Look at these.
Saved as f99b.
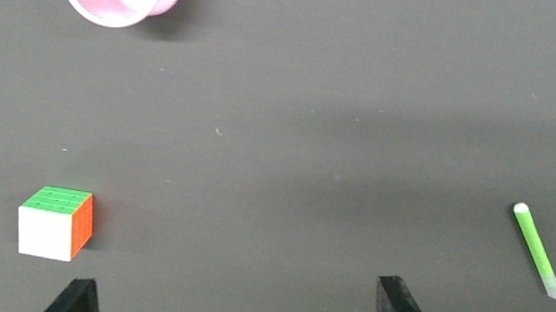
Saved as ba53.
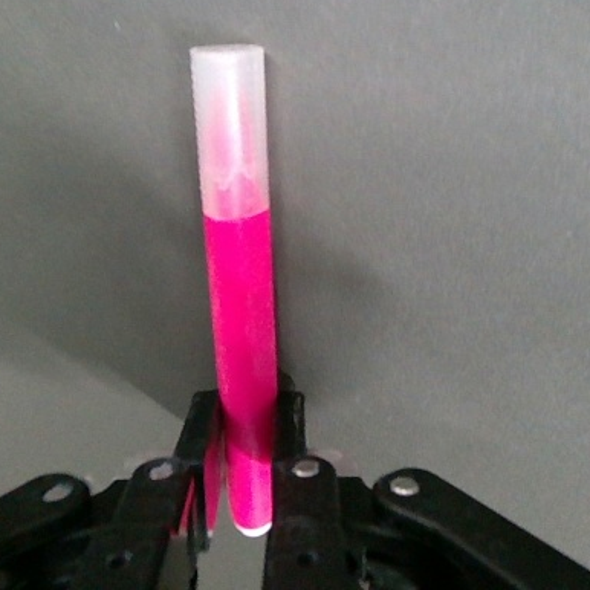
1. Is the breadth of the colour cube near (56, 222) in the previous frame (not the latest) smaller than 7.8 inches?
Yes
